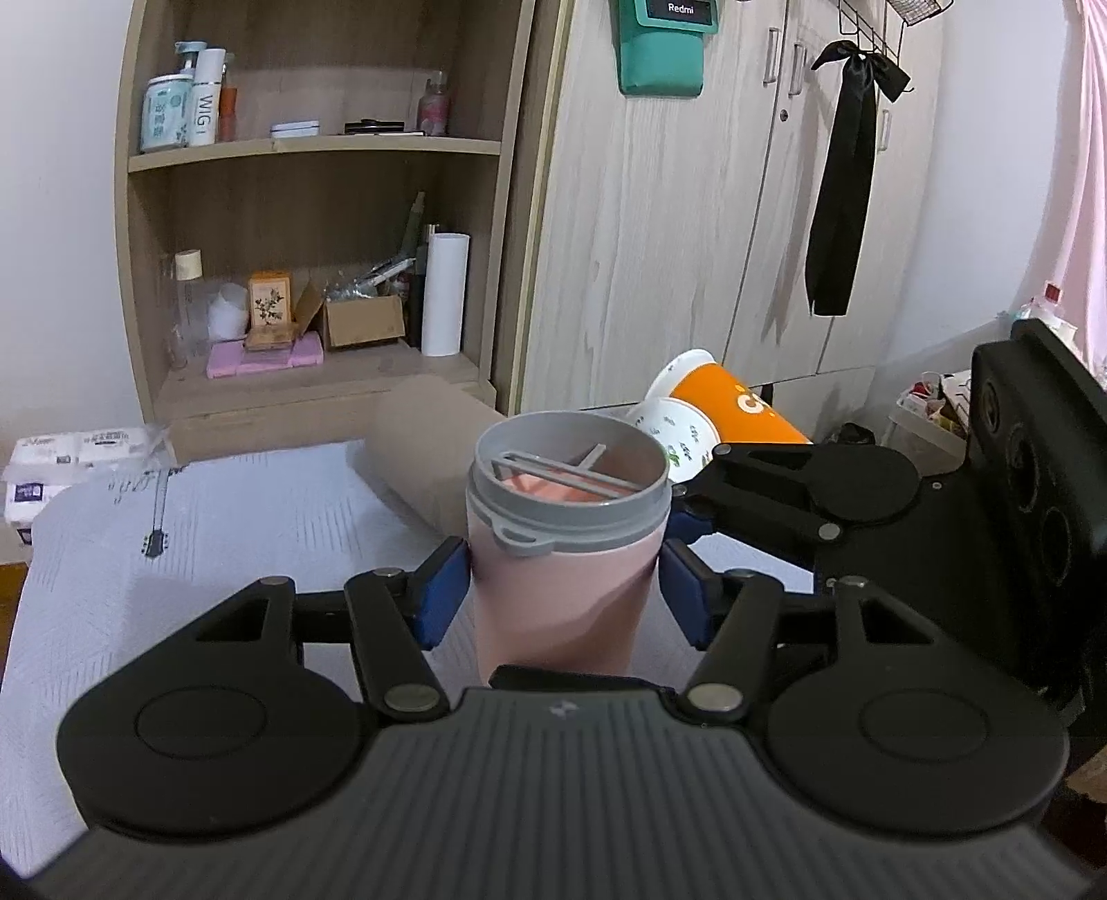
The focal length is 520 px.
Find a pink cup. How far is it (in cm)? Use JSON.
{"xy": [561, 596], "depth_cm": 13.2}
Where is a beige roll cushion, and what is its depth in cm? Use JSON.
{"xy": [430, 451], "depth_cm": 27.2}
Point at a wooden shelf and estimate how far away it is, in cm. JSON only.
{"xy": [312, 146], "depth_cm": 47.7}
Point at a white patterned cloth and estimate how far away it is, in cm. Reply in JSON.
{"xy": [208, 527], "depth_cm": 26.2}
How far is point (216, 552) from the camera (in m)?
0.247
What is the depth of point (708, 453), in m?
0.344
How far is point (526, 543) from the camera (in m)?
0.129
